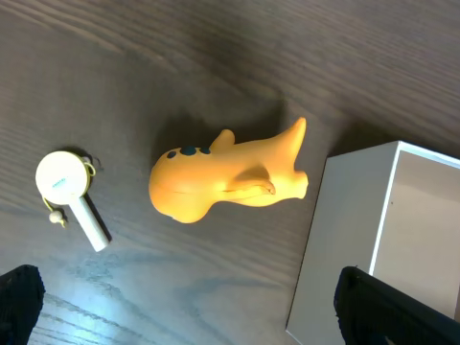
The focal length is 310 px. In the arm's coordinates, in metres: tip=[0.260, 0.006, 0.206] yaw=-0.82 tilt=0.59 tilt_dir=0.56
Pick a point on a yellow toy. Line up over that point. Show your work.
Yellow toy: at (242, 172)
Spot straight below the gripper: (154, 232)
Gap right in the image ≈ 0.069 m
Gap up in the image ≈ 0.053 m
Image right, in the arm's axes = (cos(yaw), sin(yaw)) = (cos(-0.82), sin(-0.82)) = (0.682, -0.731)
Image up, in the arm's axes = (-sin(yaw), cos(yaw)) = (0.731, 0.682)
Move = gap right × image right + gap up × image up = 0.069 × (0.682, -0.731) + 0.053 × (0.731, 0.682) = (0.086, -0.014) m
Target = tip + move = (0.260, 0.006) + (0.086, -0.014) = (0.346, -0.008) m
Distance to move = √(0.086² + (-0.014)²) = 0.087 m
Lined up already (within 0.02 m)? 0.087 ≥ 0.02, so no
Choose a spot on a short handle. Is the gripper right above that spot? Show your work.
Short handle: at (80, 209)
Spot straight below the gripper: (154, 232)
Gap right in the image ≈ -0.070 m
Gap up in the image ≈ 0.022 m
Image right, in the arm's axes = (cos(yaw), sin(yaw)) = (cos(-0.82), sin(-0.82)) = (0.682, -0.731)
Image up, in the arm's axes = (-sin(yaw), cos(yaw)) = (0.731, 0.682)
Move = gap right × image right + gap up × image up = -0.070 × (0.682, -0.731) + 0.022 × (0.731, 0.682) = (-0.032, 0.066) m
Target = tip + move = (0.260, 0.006) + (-0.032, 0.066) = (0.228, 0.072) m
Distance to move = √((-0.032)² + 0.066²) = 0.073 m
Lined up (within 0.02 m)? 0.073 ≥ 0.02, so no
